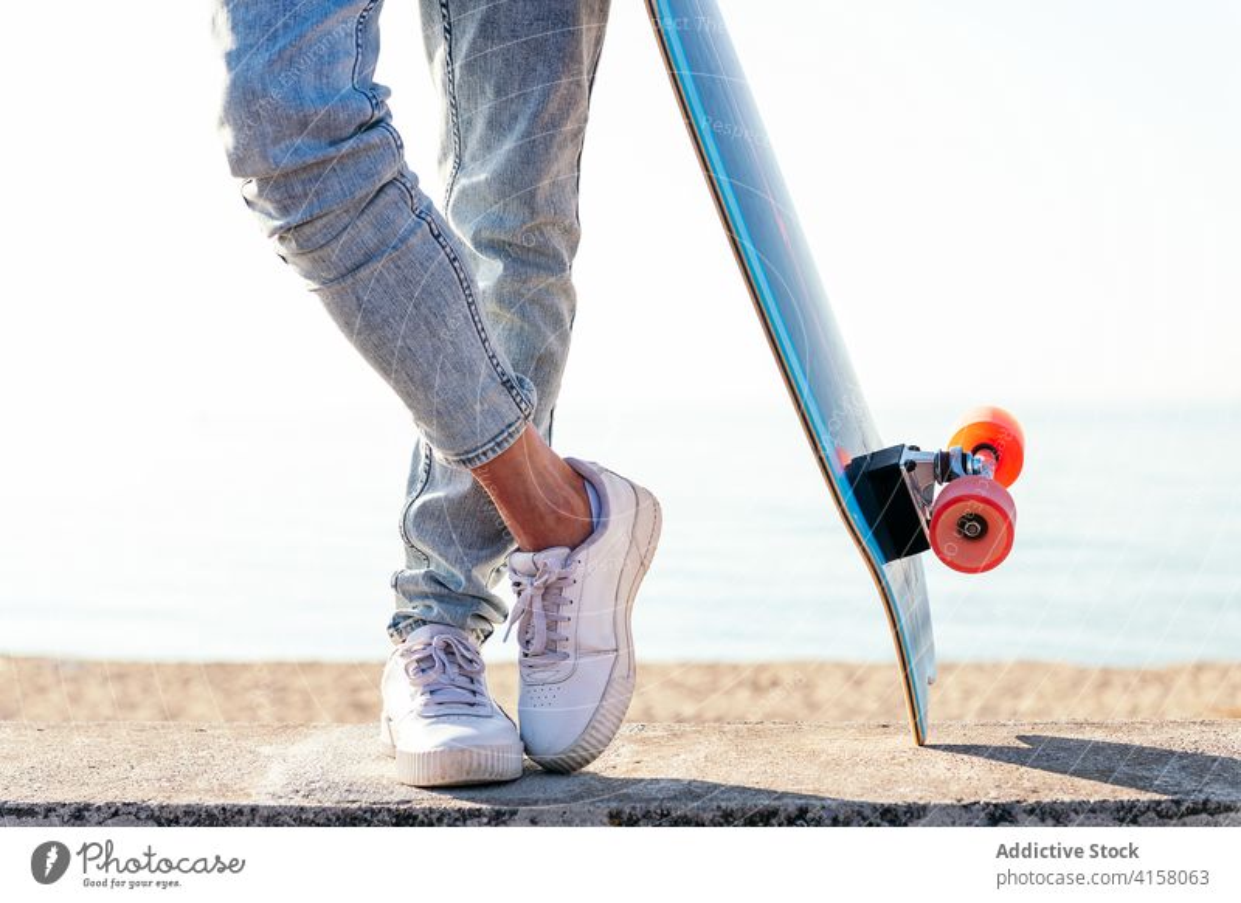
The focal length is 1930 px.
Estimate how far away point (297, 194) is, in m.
1.321
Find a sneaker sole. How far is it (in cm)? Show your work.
Pixel: (625, 657)
Edge pixels: (579, 768), (653, 495)
Apparent span = sqrt((653 - 579)^2 + (768 - 495)^2) = 283 px
Real span: about 22.5 cm
Distance from the camera = focal length * real span / apparent span = 1930 * 22.5 / 283 = 153.4 cm
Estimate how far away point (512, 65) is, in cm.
153.6
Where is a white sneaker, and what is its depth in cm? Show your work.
Pixel: (580, 626)
Edge pixels: (549, 768), (615, 473)
Apparent span = sqrt((615 - 549)^2 + (768 - 473)^2) = 302 px
Real span: about 24.0 cm
Distance from the camera = focal length * real span / apparent span = 1930 * 24.0 / 302 = 153.4 cm
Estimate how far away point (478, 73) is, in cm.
154.7
